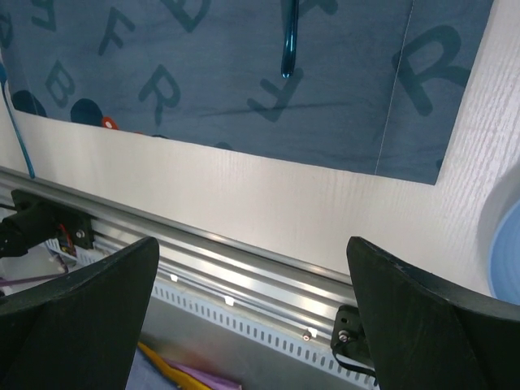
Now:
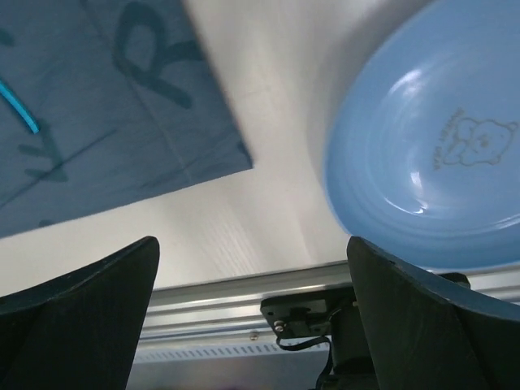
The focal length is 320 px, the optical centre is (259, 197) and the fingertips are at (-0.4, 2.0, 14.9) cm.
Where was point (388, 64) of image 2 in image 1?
out of view
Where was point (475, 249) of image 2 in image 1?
out of view
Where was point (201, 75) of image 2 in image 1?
[454, 97]
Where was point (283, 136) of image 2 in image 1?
[477, 172]
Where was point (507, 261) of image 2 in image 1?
out of view
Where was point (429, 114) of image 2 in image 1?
out of view
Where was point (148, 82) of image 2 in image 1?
[408, 83]
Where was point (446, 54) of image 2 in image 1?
out of view
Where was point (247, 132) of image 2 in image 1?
[449, 155]
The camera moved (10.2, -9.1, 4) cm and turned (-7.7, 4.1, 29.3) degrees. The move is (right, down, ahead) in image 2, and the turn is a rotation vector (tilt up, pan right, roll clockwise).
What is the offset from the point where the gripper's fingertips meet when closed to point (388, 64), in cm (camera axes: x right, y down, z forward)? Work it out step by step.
In image 1: out of view, so can't triangulate
Depth ≈ 16.6 cm
Right of the camera = (x - centre x) × depth / focal length = (388 - 259) × 16.6 / 320 = 6.7 cm
Down from the camera = (y - centre y) × depth / focal length = (64 - 197) × 16.6 / 320 = -6.9 cm
Offset = (right, down, depth) - fingertips = (6.7, -6.9, 16.6) - (-0.4, 2.0, 14.9) = (7.1, -8.9, 1.7) cm
Between the fingers? no
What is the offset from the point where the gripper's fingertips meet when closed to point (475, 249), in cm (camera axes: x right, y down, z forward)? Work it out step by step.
In image 1: out of view, so can't triangulate
Depth ≈ 24.3 cm
Right of the camera ≈ 16.7 cm
Down from the camera ≈ 4.0 cm
Offset = (right, down, depth) - fingertips = (16.7, 4.0, 24.3) - (-0.4, 2.0, 14.9) = (17.1, 2.0, 9.4) cm
Between the fingers? no
